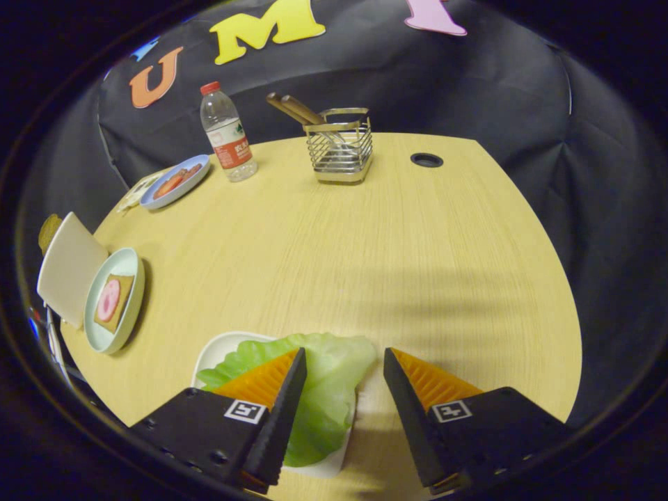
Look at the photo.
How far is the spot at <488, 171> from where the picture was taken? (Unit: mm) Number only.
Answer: 296
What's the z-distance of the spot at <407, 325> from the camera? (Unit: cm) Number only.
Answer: 16.2
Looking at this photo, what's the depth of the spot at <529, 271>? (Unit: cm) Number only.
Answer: 16.8
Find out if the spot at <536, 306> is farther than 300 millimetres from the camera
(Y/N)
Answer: N.
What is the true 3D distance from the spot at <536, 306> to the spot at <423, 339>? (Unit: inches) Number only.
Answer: 5.0
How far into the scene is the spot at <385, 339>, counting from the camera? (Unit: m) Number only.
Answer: 0.157
